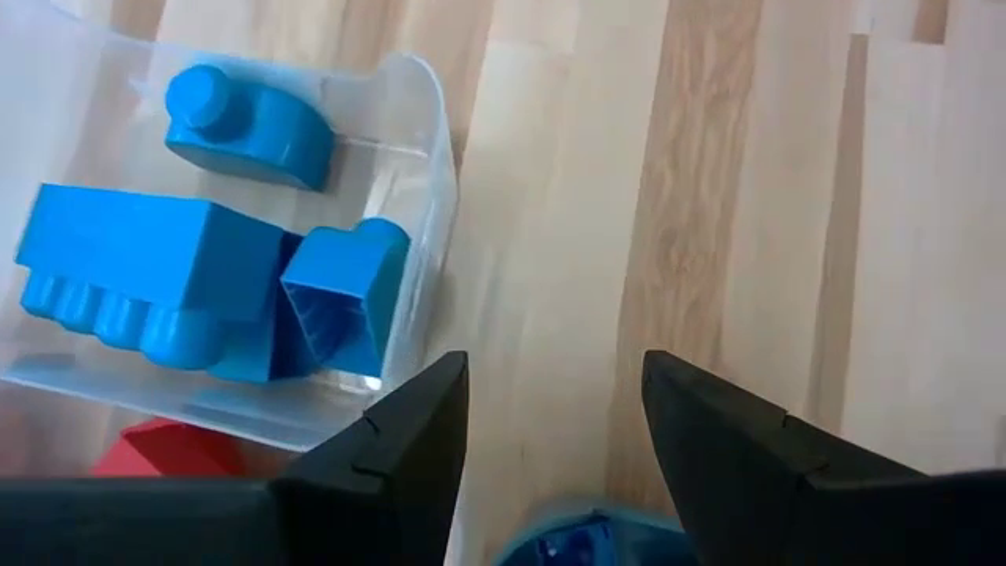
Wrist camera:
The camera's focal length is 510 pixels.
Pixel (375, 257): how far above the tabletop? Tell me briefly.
Measured up from the tabletop, pixel (375, 257) is at 6.0 cm.
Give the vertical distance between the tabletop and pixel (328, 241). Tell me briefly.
Measured up from the tabletop, pixel (328, 241) is at 5.9 cm.
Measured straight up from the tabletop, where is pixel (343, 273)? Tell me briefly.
Relative to the tabletop, the height of pixel (343, 273) is 6.4 cm.
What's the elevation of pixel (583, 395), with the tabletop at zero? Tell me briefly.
Measured up from the tabletop, pixel (583, 395) is at 0.0 cm.
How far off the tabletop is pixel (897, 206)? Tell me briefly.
Measured up from the tabletop, pixel (897, 206) is at 0.0 cm.
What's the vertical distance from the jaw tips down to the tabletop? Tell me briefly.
The fingertips are 13.1 cm off the tabletop.
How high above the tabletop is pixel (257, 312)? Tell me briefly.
Relative to the tabletop, the height of pixel (257, 312) is 5.7 cm.
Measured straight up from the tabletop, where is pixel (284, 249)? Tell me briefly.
Measured up from the tabletop, pixel (284, 249) is at 5.0 cm.
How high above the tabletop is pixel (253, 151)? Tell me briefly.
Relative to the tabletop, the height of pixel (253, 151) is 4.1 cm.
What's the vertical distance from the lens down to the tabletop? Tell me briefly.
The lens's height over the tabletop is 24.2 cm.
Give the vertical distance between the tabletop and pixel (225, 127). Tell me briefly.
Pixel (225, 127) is 5.0 cm above the tabletop.
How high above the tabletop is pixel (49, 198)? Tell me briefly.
Pixel (49, 198) is 5.7 cm above the tabletop.
